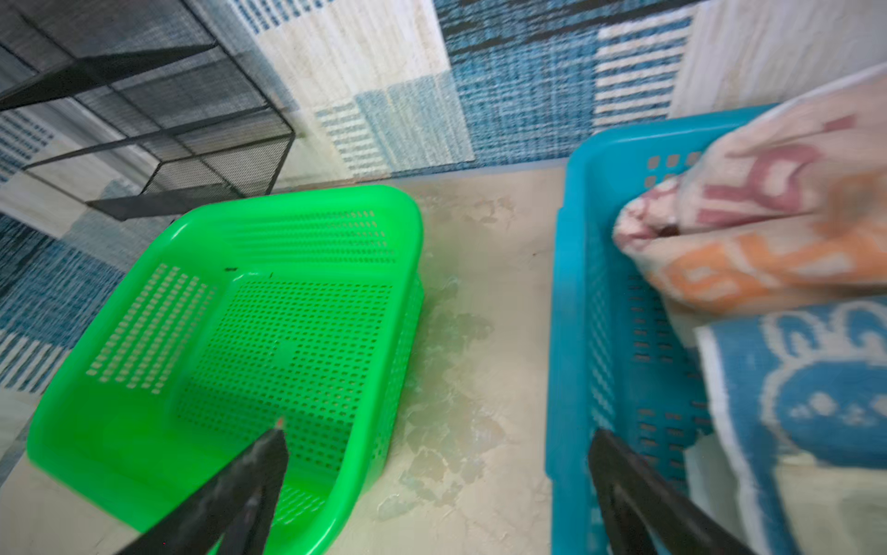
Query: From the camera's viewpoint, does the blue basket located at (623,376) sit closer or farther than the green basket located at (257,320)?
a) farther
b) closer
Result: b
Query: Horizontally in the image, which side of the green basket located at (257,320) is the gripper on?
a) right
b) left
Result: a
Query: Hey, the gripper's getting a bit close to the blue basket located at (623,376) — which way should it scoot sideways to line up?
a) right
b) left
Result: a
